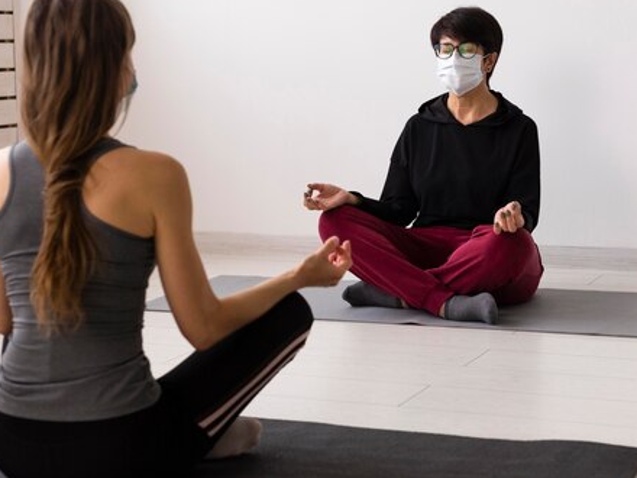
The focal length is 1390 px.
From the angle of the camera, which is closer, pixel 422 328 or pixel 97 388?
pixel 97 388

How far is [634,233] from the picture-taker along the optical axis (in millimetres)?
4918

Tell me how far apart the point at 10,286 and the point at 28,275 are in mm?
57

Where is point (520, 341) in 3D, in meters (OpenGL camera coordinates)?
(0.54, -0.27, -3.73)

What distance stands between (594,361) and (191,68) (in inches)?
102

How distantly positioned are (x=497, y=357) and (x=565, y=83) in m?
1.68

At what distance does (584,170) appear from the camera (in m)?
4.95

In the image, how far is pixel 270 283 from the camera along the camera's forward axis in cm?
240

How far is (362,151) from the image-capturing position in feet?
17.3

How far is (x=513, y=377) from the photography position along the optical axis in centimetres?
330

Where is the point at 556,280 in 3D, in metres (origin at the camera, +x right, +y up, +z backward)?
(0.81, -0.14, -4.73)

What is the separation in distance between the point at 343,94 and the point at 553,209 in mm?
916

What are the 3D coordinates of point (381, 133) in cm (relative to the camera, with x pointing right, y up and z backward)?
(24, 40, -524)

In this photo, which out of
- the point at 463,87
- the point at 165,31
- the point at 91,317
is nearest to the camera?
the point at 91,317

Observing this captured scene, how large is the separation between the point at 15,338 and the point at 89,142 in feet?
1.19

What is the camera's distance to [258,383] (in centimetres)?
242

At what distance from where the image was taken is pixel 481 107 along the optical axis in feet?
14.3

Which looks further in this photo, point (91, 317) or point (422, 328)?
point (422, 328)

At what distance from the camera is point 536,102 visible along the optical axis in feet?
16.3

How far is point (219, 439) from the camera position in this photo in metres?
2.54

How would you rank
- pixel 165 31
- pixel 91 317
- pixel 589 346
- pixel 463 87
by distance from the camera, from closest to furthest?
pixel 91 317
pixel 589 346
pixel 463 87
pixel 165 31

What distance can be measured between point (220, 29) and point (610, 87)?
156 cm

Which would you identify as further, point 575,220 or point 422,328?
point 575,220
